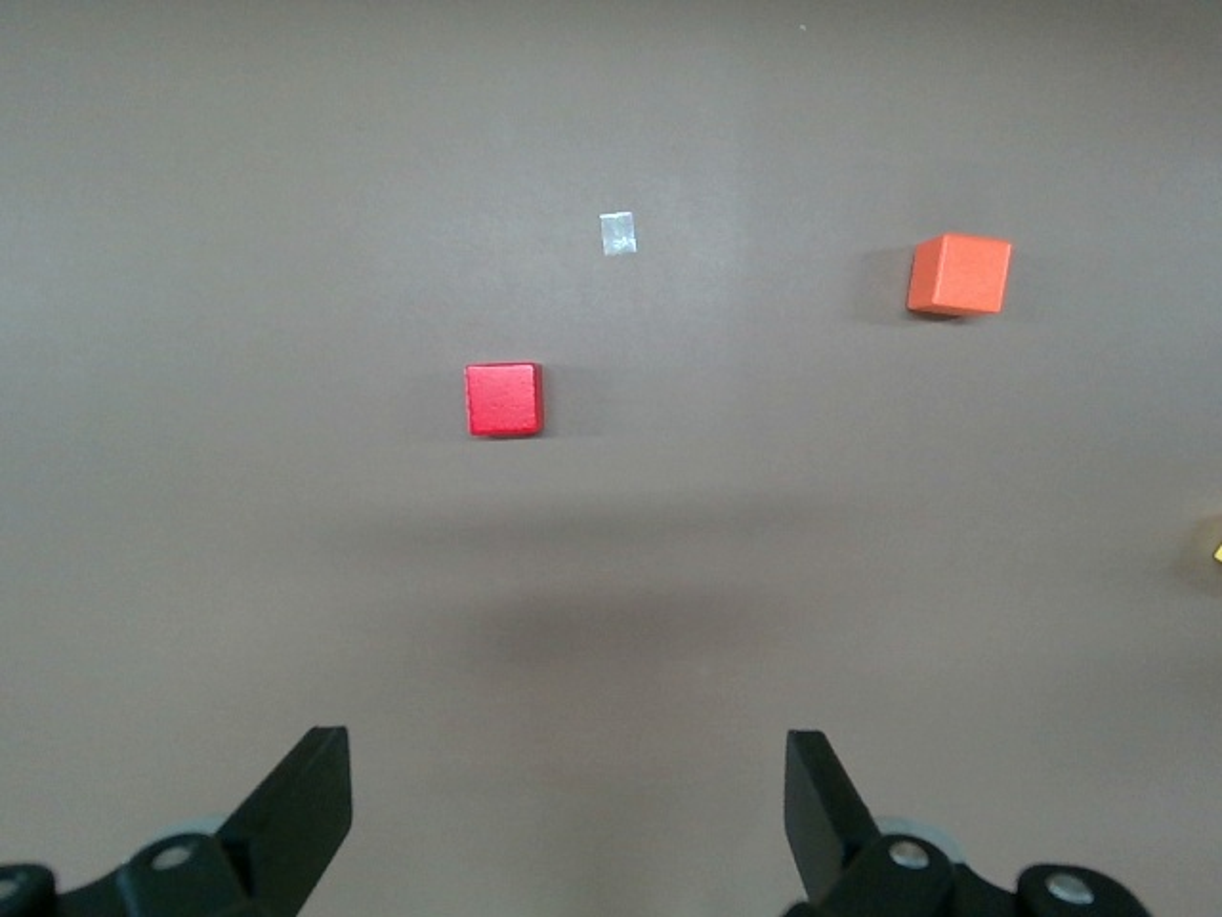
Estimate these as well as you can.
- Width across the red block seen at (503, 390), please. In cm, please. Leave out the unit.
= 5.2
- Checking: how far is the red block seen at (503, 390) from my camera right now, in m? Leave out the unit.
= 0.516
